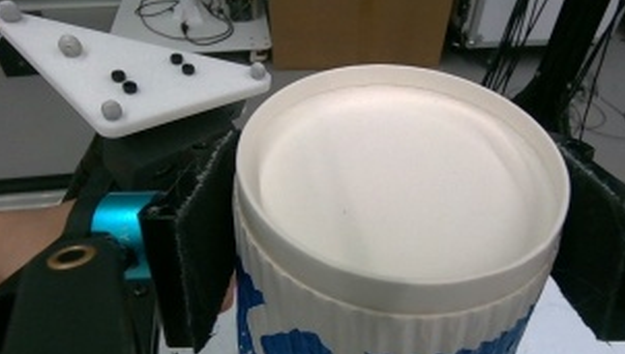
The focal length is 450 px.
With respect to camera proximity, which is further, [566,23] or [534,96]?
[534,96]

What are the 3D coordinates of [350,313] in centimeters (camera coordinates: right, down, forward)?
(0.6, 2.2, 7.1)

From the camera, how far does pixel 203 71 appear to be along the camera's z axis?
0.163 meters

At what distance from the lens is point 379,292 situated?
0.224ft

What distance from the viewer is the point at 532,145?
0.302ft

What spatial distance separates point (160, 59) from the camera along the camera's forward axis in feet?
0.531

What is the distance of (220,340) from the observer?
1.251ft

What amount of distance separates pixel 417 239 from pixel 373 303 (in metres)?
0.015

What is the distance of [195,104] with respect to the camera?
0.155 metres

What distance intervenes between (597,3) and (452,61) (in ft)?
3.086

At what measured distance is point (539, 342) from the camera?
0.372 m

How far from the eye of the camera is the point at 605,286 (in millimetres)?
77

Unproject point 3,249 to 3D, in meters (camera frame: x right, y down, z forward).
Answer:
(-0.146, 0.035, 0.224)

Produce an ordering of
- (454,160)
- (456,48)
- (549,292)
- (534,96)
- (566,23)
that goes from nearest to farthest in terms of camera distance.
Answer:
(454,160)
(549,292)
(566,23)
(534,96)
(456,48)

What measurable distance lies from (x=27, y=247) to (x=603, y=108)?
2183 mm

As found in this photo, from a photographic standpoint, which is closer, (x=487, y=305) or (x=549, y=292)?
(x=487, y=305)

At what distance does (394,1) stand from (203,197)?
1878mm

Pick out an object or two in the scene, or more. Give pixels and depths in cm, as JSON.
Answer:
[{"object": "blue-printed top cup", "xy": [396, 280], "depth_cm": 6.7}]
